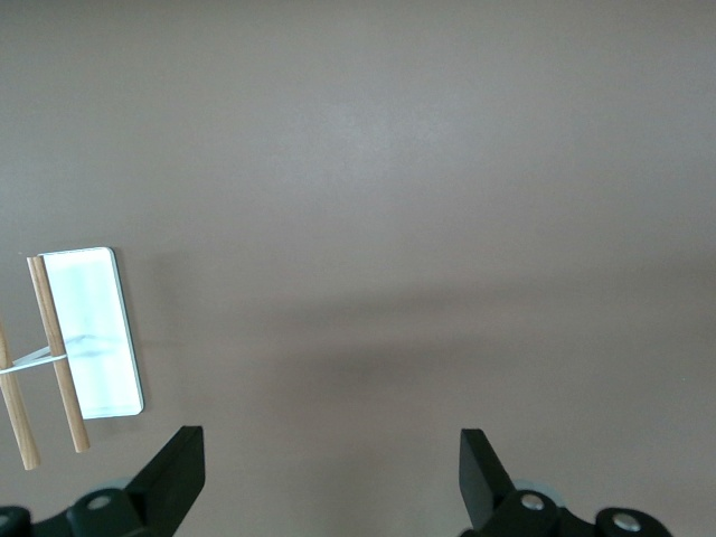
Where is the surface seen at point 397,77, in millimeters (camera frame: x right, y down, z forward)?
(44, -239, 527)

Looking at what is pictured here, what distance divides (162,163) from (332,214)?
230 millimetres

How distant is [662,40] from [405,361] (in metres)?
0.497

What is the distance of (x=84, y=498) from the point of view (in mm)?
105

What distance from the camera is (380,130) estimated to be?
538 millimetres

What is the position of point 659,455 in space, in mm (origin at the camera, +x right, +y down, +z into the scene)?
(408, 250, 589)

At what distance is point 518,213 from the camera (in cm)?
54.6

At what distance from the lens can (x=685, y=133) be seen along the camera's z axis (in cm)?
52.1

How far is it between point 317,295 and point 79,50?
1.410 ft

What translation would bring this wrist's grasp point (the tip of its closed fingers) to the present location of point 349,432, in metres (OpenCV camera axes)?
(-0.006, 0.160, 0.442)

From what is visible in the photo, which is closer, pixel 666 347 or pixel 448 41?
pixel 448 41

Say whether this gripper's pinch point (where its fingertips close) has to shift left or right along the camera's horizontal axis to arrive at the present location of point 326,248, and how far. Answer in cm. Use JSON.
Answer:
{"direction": "left", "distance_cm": 3.6}

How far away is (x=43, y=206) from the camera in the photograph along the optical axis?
57.6 centimetres

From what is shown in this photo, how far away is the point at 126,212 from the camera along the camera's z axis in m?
0.571

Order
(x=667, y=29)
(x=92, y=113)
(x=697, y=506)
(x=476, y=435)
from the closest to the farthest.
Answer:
(x=476, y=435) → (x=667, y=29) → (x=92, y=113) → (x=697, y=506)

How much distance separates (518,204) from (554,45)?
0.190 m

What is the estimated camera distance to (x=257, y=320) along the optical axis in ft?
1.924

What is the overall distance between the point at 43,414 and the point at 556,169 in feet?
2.580

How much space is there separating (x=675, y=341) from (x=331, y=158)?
19.93 inches

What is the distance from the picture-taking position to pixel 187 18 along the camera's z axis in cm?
52.8

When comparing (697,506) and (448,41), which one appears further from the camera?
(697,506)

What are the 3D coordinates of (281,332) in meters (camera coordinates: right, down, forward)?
(-0.108, 0.080, 0.587)

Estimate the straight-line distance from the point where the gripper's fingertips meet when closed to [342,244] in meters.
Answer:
0.412

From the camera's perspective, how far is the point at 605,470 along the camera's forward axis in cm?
59.6

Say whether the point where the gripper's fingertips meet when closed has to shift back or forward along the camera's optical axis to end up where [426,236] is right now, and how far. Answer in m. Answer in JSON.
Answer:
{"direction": "forward", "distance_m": 0.392}

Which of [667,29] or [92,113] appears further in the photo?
[92,113]

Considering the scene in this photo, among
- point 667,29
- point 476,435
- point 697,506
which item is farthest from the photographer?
point 697,506
